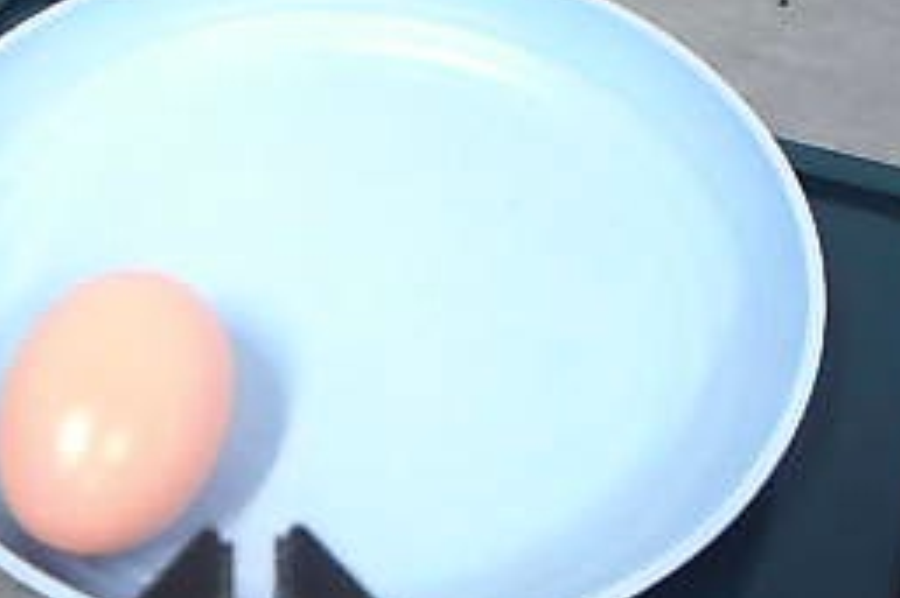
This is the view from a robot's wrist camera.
Horizontal move in the image needed to bring the egg at pixel (113, 417) to the plate at pixel (492, 236): right.
In image terms, the vertical direction the egg at pixel (113, 417) must move to reach the plate at pixel (492, 236) is up.
